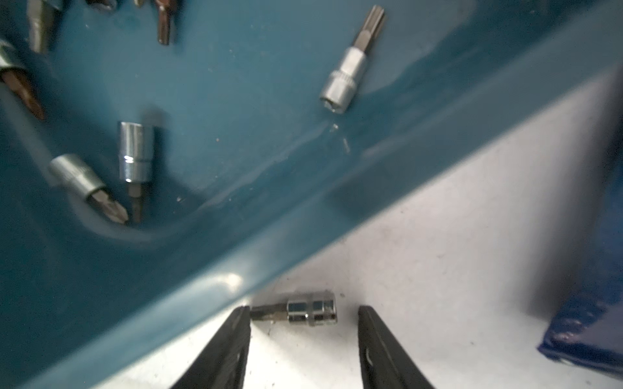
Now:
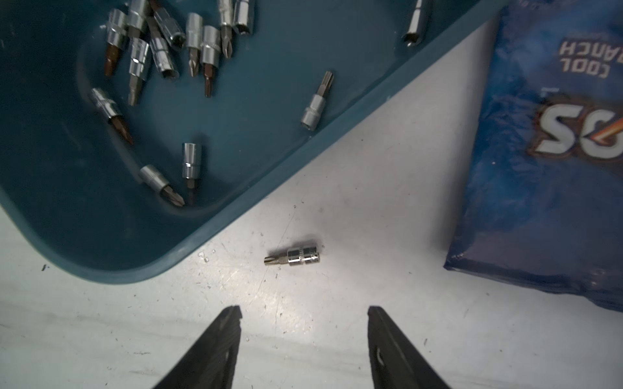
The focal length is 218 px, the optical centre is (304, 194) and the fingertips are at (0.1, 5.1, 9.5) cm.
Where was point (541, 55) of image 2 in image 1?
out of view
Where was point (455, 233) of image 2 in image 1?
[563, 300]
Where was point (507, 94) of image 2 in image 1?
out of view
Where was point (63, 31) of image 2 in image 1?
out of view
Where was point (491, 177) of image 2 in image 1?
out of view
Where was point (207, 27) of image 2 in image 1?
out of view
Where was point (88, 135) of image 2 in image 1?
out of view
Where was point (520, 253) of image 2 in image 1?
out of view
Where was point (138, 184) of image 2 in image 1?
[51, 185]
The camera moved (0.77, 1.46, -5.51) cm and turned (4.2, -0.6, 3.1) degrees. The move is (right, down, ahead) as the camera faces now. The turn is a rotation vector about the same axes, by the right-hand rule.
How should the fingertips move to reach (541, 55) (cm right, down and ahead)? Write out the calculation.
Same point in image 1: out of view, so can't triangulate
Estimated depth ≈ 11.3 cm
Right of the camera ≈ 12.3 cm
Down from the camera ≈ -6.7 cm
From the fingertips = (right, down, depth) - fingertips = (12.3, -6.7, 11.3) - (0.1, 5.1, 9.5) = (12.2, -11.8, 1.8) cm
Is that point where the fingertips would close? no
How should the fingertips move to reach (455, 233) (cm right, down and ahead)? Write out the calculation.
Same point in image 1: (563, 300)
Lens distortion: small
Without the rotation = (563, 300) rotated by (-4.2, 0.6, -3.1) degrees = (585, 307)
Parallax in x = 585 - 455 = 130 px
Pixels from centre = 585 - 304 = 281 px
Depth = (focal length * move right - pixels from centre * move ahead) / parallax = (218 * 0.77 - 281 * (-5.51)) / 130 = (167.86 - (-1548.31)) / 130 = 1716.17 / 130 = 13.2 cm
Right of the camera ≈ 9.1 cm
Down from the camera ≈ 2.2 cm
From the fingertips = (right, down, depth) - fingertips = (9.1, 2.2, 13.2) - (0.1, 5.1, 9.5) = (9.0, -2.9, 3.7) cm
Is that point where the fingertips would close? no
